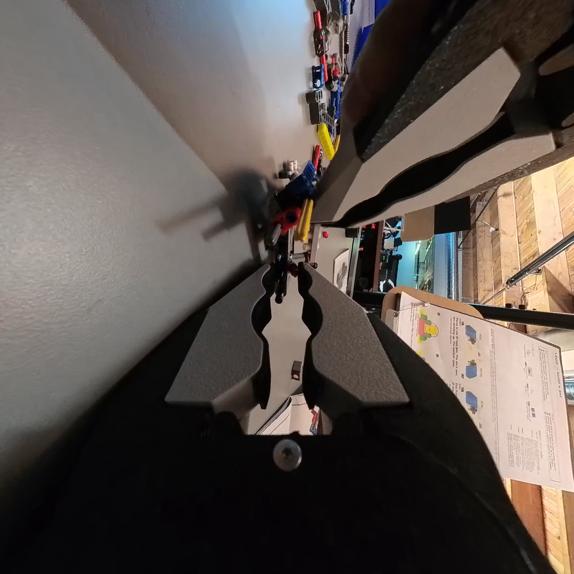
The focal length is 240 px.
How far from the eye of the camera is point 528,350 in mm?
526

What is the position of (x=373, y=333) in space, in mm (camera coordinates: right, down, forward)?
(30, 16, 84)

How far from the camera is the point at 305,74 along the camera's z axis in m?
0.187

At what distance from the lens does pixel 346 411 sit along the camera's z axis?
6.5 centimetres

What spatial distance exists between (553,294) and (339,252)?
201.91 inches

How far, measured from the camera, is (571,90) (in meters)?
0.074

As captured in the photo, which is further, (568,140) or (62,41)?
(568,140)

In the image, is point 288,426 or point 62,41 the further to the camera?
point 288,426

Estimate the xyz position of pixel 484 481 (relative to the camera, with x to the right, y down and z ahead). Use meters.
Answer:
(0.040, 0.040, 0.049)

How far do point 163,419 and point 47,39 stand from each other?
0.282 ft

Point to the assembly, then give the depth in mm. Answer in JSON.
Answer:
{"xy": [285, 223], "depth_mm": 109}

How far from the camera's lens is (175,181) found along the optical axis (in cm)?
8.2

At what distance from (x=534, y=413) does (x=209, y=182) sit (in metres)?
0.722

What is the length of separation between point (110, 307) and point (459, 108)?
11.5 centimetres

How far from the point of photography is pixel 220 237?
108 mm

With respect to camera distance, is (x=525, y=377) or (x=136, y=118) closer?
(x=136, y=118)

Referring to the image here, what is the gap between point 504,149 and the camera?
0.089 meters

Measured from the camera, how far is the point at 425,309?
0.501 m
